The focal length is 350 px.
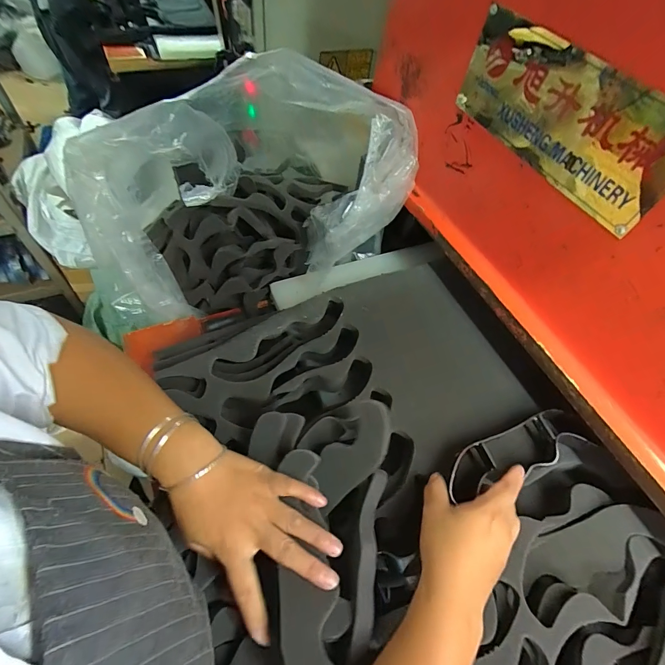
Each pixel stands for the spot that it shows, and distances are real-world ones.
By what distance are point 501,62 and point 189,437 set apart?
1.702 ft

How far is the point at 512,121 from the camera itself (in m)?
0.405

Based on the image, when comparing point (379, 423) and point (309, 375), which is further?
point (309, 375)

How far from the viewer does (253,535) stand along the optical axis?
0.314m

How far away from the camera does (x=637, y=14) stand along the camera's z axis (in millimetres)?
286

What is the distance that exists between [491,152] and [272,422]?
1.403 feet

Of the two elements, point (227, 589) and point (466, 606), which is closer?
point (466, 606)

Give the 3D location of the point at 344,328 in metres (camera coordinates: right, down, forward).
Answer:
(0.018, -0.007, 0.525)

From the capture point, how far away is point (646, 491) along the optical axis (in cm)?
37.1

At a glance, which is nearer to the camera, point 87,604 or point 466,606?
point 87,604

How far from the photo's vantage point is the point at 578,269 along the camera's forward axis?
1.247 ft

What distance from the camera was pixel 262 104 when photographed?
0.606 metres

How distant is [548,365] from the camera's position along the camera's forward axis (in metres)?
0.437

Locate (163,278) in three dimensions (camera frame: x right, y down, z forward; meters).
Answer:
(-0.260, -0.083, 0.539)

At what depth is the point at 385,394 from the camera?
46.2cm

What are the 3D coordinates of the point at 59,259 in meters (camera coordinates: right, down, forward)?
(-0.813, -0.218, 1.045)

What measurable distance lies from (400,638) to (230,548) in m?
0.155

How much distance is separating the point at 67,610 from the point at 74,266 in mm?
1160

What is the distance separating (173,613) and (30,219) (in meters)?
1.240

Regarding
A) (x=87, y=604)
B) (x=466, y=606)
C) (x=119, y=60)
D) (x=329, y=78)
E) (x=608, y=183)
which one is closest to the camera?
(x=87, y=604)

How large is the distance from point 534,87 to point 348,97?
0.938 feet

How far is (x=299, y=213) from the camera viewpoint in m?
0.619

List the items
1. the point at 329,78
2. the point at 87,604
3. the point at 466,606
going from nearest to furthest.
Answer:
the point at 87,604, the point at 466,606, the point at 329,78
